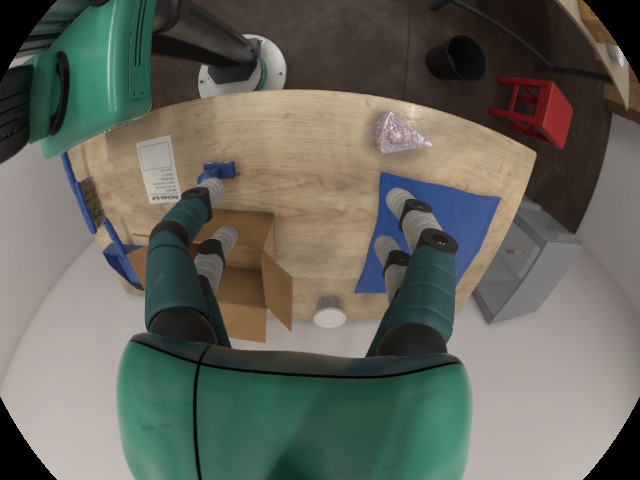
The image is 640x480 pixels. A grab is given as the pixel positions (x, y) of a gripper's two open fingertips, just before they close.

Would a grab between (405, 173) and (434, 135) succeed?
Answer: No

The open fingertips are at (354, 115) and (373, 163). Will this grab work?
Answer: No

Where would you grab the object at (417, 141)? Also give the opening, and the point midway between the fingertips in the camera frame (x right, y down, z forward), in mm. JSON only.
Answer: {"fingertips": [[386, 159], [412, 121]], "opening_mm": 77, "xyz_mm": [127, -160, 302]}

